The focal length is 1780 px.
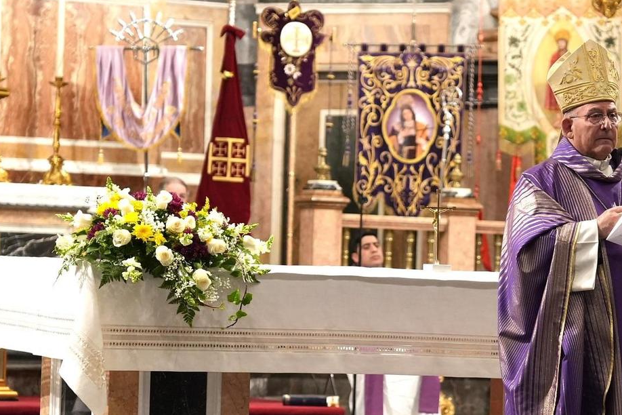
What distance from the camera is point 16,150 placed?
1392 centimetres

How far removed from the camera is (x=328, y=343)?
6589mm

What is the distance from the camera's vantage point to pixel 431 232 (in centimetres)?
1261

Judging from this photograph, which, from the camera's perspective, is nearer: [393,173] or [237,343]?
[237,343]

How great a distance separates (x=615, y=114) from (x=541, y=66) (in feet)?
21.4

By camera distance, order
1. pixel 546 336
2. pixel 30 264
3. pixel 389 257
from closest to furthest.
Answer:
pixel 546 336 → pixel 30 264 → pixel 389 257

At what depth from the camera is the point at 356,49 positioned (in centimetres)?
1429

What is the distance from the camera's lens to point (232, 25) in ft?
47.1

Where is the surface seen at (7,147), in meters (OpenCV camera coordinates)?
(-2.31, -0.45, 13.88)

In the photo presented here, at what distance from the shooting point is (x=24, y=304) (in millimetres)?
6991

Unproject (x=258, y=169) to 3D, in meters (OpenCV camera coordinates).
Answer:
(-0.43, -0.31, 14.68)

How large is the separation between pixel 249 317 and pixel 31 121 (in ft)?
25.8

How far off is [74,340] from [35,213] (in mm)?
5963

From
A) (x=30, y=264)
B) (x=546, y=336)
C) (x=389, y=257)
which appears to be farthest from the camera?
(x=389, y=257)

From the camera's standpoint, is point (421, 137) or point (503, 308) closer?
point (503, 308)

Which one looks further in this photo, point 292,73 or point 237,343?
point 292,73

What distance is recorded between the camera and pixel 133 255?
6311 millimetres

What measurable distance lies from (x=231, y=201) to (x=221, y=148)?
0.39 meters

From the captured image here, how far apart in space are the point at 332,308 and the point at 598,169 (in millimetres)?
1163

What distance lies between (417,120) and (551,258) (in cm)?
739

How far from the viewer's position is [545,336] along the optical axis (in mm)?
5896

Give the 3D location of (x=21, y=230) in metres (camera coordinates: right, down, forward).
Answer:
(-1.93, 0.16, 12.16)

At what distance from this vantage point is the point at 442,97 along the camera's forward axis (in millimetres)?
13254
